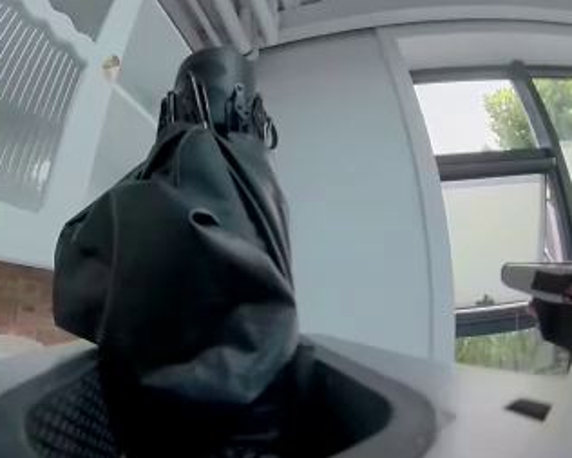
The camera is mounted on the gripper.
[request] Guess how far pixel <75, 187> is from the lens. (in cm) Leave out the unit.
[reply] 28.2
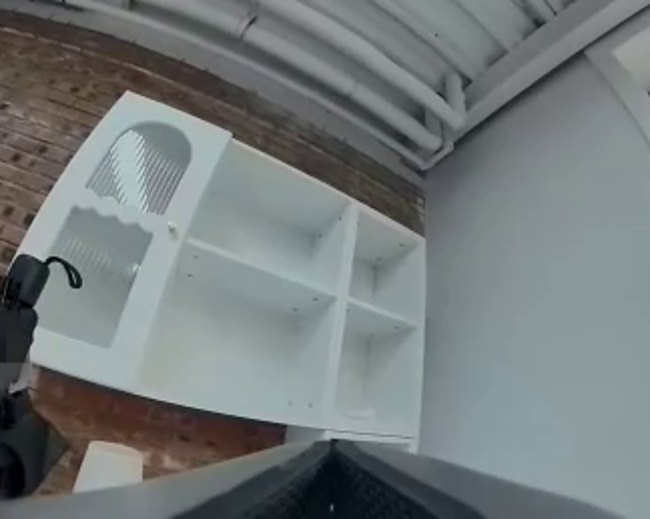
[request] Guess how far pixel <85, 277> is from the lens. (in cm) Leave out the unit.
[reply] 49.2
